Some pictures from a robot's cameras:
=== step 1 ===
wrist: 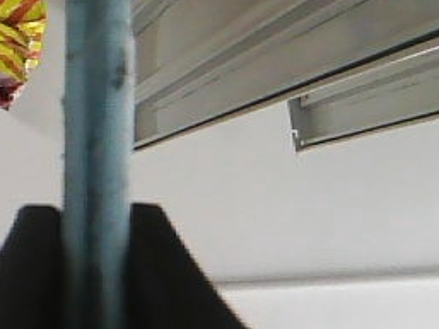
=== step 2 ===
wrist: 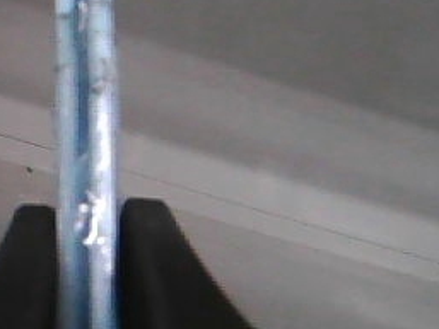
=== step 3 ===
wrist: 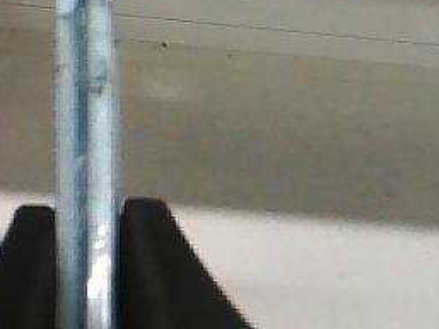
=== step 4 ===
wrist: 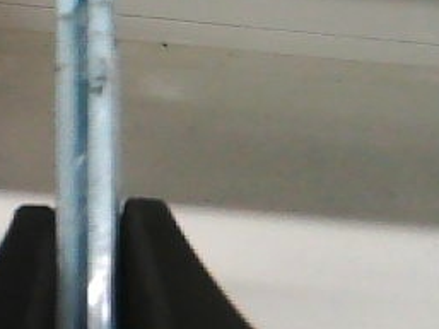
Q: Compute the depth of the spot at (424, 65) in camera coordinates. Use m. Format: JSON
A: {"value_m": 0.63}
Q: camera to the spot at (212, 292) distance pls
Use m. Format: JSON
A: {"value_m": 0.09}
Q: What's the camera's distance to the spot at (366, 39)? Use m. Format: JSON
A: {"value_m": 0.63}
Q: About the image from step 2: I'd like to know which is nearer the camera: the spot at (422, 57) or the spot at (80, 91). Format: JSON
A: {"value": "spot at (80, 91)"}
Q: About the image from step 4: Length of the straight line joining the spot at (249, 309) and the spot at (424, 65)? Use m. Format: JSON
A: {"value_m": 0.30}
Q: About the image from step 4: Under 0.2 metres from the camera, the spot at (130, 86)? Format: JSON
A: {"value": false}
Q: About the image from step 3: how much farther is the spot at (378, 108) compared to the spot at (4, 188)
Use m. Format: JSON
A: {"value_m": 0.15}
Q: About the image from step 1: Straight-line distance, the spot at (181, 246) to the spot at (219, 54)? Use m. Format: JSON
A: {"value_m": 0.76}
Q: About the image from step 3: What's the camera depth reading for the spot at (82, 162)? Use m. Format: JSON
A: {"value_m": 0.10}
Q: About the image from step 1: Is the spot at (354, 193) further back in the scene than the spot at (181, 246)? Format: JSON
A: {"value": true}
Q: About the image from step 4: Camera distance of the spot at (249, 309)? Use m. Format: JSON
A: {"value_m": 0.40}
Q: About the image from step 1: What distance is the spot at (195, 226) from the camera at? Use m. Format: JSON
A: {"value_m": 1.36}
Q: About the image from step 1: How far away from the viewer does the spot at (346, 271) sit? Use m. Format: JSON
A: {"value_m": 1.47}
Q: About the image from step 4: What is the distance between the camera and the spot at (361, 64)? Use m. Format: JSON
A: {"value_m": 0.61}
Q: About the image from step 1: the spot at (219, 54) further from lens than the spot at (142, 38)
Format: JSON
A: {"value": false}
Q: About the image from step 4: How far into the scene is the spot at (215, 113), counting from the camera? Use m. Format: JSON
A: {"value_m": 0.53}
